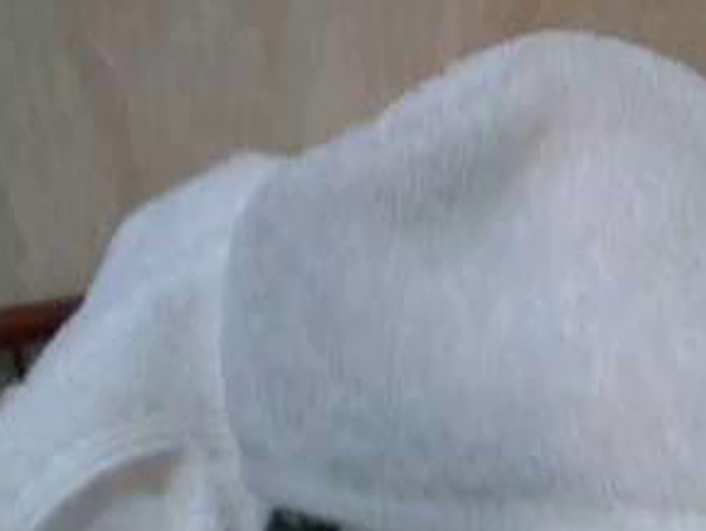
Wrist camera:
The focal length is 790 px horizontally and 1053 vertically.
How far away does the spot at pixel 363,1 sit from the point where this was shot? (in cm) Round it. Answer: 38
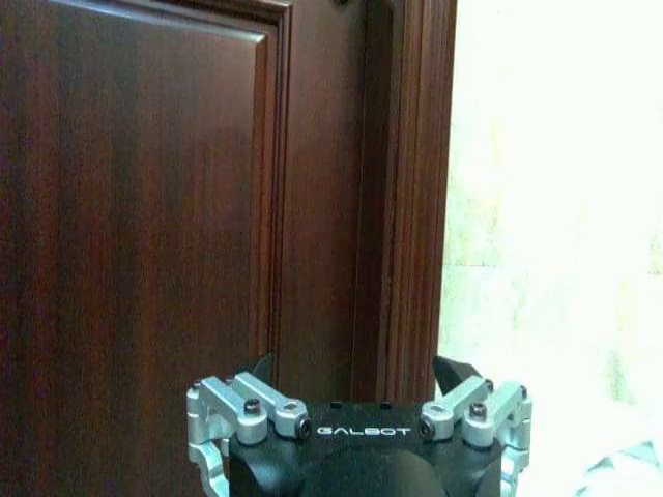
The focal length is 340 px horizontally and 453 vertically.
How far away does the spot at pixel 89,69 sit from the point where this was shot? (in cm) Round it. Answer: 43
